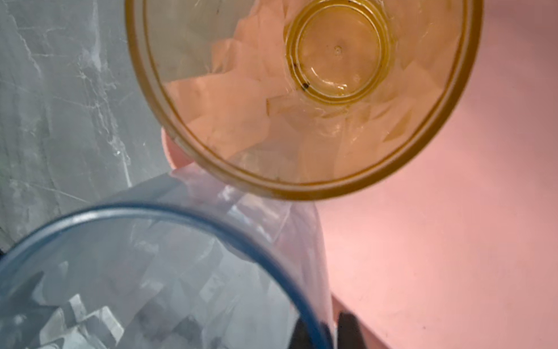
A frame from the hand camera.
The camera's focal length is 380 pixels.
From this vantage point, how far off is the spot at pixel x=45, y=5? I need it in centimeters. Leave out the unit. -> 25
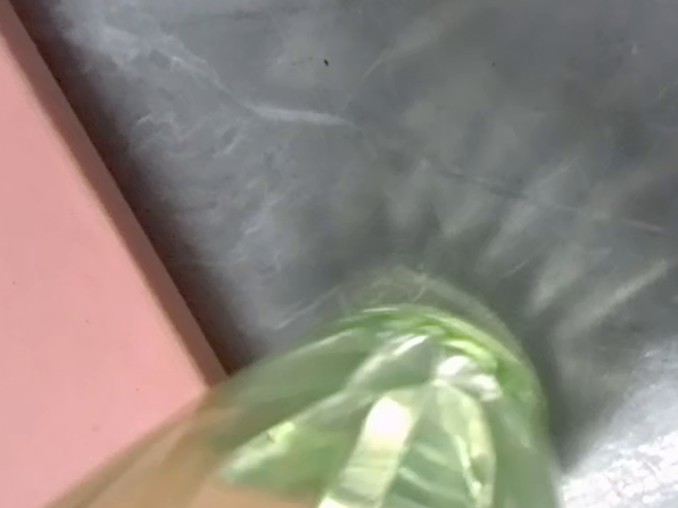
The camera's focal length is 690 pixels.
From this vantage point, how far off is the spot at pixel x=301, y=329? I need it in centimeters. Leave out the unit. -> 17
